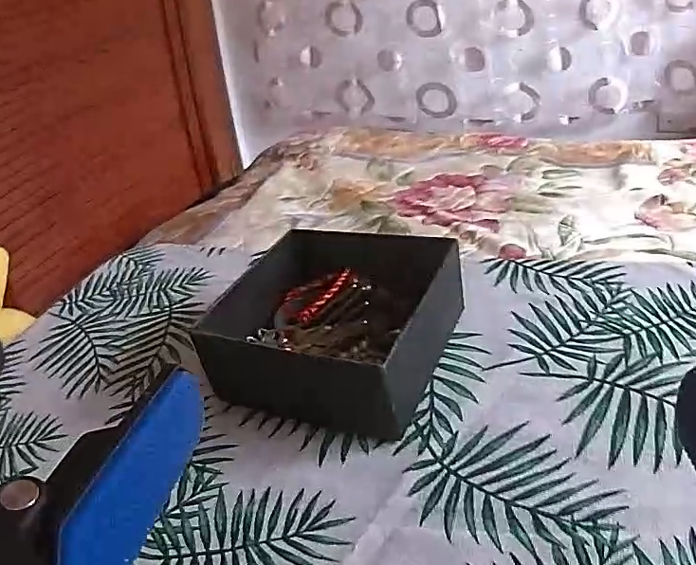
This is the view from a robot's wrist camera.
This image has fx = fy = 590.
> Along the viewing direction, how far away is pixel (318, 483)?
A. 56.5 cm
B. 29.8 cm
B
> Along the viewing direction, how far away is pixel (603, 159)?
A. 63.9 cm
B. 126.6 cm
B
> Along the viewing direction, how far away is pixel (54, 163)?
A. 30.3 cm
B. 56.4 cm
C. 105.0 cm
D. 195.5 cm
C
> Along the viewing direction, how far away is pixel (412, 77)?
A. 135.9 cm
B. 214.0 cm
B
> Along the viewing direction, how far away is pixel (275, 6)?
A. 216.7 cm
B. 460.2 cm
A
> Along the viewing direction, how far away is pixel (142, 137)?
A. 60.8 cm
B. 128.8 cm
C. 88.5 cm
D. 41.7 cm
B
